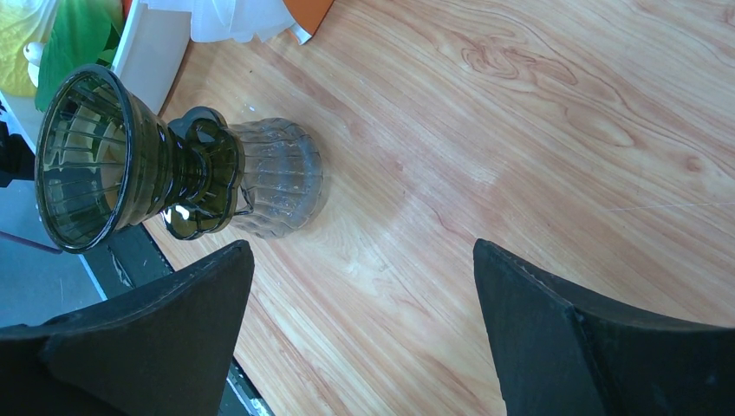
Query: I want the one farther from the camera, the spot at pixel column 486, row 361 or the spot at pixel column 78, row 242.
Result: The spot at pixel column 78, row 242.
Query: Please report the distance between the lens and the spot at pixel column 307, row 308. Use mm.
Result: About 339 millimetres.
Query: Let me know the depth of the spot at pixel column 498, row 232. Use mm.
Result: About 261 millimetres.
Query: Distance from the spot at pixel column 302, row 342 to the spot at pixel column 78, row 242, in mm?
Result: About 200 millimetres.
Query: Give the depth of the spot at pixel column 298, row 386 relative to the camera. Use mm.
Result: About 342 millimetres.
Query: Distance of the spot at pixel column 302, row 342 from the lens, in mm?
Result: About 340 millimetres.
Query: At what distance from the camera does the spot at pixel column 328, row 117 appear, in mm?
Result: About 334 millimetres.
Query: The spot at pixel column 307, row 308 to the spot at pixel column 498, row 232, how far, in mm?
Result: About 182 millimetres.
